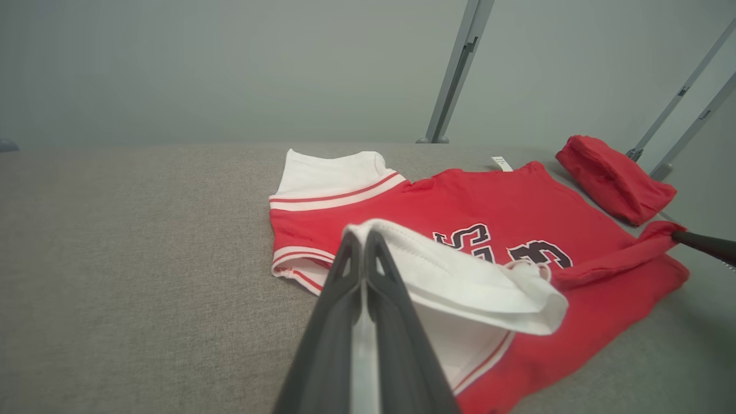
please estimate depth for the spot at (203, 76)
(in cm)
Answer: 55.9 centimetres
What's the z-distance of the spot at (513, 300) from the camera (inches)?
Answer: 5.1 inches
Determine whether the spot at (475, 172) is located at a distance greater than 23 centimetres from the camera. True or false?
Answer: True
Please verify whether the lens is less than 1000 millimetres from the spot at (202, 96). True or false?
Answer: True
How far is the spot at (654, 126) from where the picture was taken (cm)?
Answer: 110.7 centimetres
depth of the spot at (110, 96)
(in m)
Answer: 0.530 metres
